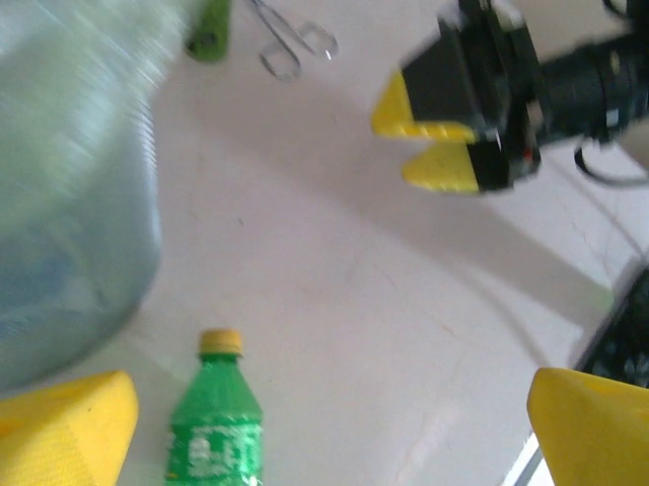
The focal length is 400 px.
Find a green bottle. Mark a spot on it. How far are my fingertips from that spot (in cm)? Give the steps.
Where the fingertips would meet: pixel (331, 390), depth ≈ 9.4 cm
Green bottle: pixel (215, 437), depth ≈ 24.1 cm
Forward = object depth - fingertip depth = 24.1 - 9.4 = 14.7 cm
Right of the fingertips ≈ -6.8 cm
Down from the fingertips ≈ 8.4 cm
Straight-line distance = √(forward² + right² + down²) = √(14.7² + (-6.8)² + 8.4²) = 18.2 cm
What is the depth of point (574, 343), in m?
0.415
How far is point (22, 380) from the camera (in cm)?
24.9
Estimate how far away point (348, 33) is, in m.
0.512
